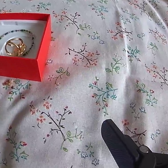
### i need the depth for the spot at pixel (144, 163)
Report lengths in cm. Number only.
6.4

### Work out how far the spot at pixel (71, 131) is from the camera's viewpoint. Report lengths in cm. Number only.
17.5

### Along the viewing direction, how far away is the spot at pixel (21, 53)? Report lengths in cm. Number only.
17.4

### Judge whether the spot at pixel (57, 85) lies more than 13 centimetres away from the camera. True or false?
true

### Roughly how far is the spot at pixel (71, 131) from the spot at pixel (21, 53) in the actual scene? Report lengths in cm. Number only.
12.8

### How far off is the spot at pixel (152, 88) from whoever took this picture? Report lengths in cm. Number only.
21.9

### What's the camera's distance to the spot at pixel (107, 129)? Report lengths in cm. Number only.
10.5

